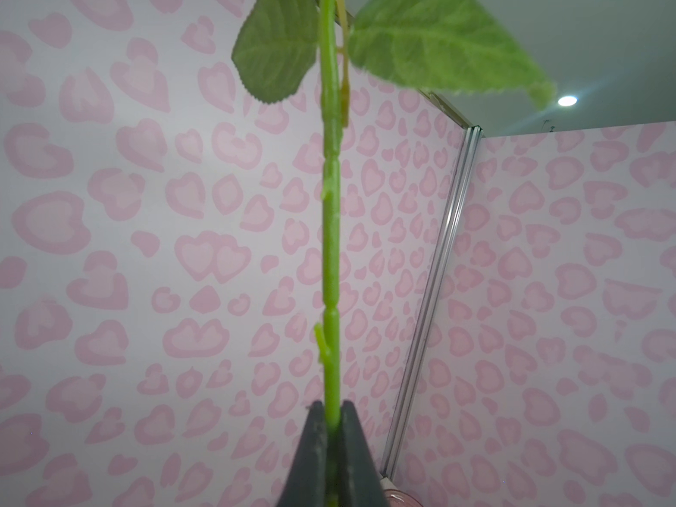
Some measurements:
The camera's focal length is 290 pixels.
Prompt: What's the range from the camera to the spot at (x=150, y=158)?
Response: 394 millimetres.

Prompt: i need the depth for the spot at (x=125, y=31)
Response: Roughly 356 millimetres.

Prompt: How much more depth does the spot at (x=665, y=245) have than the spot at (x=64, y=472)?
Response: Roughly 157 millimetres.

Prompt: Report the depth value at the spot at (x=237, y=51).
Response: Roughly 92 millimetres from the viewpoint.

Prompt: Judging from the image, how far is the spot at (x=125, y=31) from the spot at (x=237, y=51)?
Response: approx 408 millimetres

